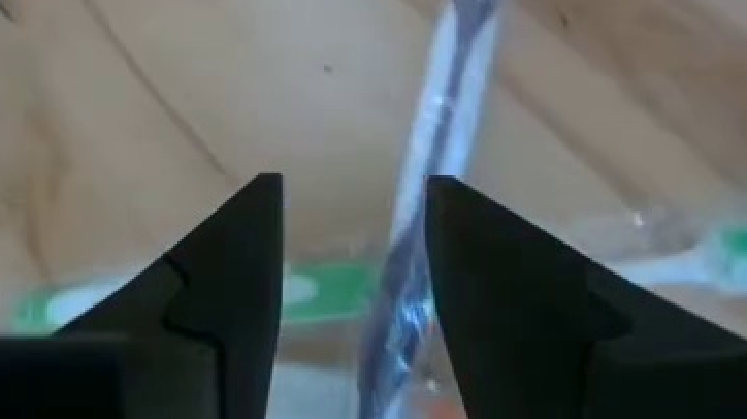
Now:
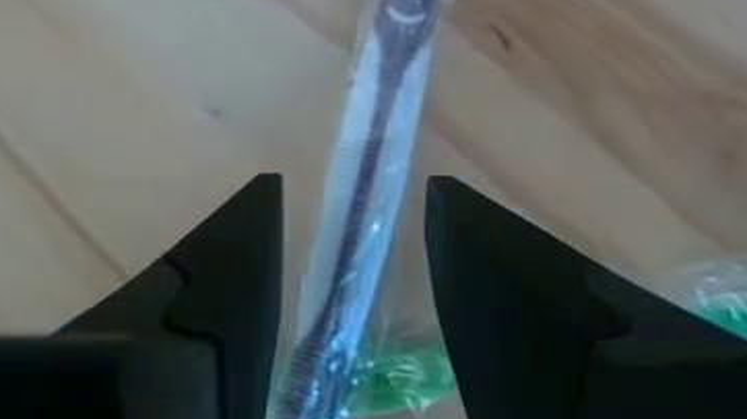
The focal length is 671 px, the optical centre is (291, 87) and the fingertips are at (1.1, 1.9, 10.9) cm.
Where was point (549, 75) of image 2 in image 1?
[598, 45]
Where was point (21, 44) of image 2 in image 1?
[173, 12]
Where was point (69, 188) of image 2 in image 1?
[208, 130]
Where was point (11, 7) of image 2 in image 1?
out of view
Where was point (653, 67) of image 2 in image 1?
[685, 42]
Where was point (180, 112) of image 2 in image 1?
[300, 68]
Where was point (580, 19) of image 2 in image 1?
[624, 2]
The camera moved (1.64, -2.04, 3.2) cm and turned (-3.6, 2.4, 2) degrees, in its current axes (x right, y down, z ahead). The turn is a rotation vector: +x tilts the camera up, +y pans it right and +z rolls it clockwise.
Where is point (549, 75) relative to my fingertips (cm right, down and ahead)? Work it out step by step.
Same point in image 1: (598, 45)
Lens distortion: small
Corrected for the turn = (598, 45) rotated by (3.6, -2.4, -2) degrees = (564, -7)
Disparity in y = -7 - 75 = -82 px
Pixels from centre = -7 - 87 = -94 px
Depth = (focal length * move down - pixels from centre * move ahead) / disparity = (671 * (-2.04) - (-94) * 3.2) / (-82) = (-1368.84 - (-300.8)) / (-82) = -1068.04 / (-82) = 13.0 cm
Right of the camera = (x - centre x) * depth / focal length = (549 - 291) * 13.0 / 671 = 5.0 cm
Down from the camera = (y - centre y) * depth / focal length = (75 - 87) * 13.0 / 671 = -0.2 cm
Offset = (right, down, depth) - fingertips = (5.0, -0.2, 13.0) - (1.1, 1.9, 10.9) = (3.9, -2.1, 2.1) cm
Would closing now pinch that exact spot? no
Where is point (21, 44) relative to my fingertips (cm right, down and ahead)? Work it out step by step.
Same point in image 1: (173, 12)
Lens distortion: small
Corrected for the turn = (173, 12) rotated by (3.6, -2.4, -2) degrees = (139, -27)
Disparity in x = 139 - 21 = 118 px
Pixels from centre = 139 - 291 = -152 px
Depth = (focal length * move right - pixels from centre * move ahead) / disparity = (671 * 1.64 - (-152) * 3.2) / 118 = (1100.44 - (-486.4)) / 118 = 1586.84 / 118 = 13.4 cm
Right of the camera = (x - centre x) * depth / focal length = (21 - 291) * 13.4 / 671 = -5.4 cm
Down from the camera = (y - centre y) * depth / focal length = (44 - 87) * 13.4 / 671 = -0.9 cm
Offset = (right, down, depth) - fingertips = (-5.4, -0.9, 13.4) - (1.1, 1.9, 10.9) = (-6.5, -2.8, 2.5) cm
Would closing now pinch that exact spot? no
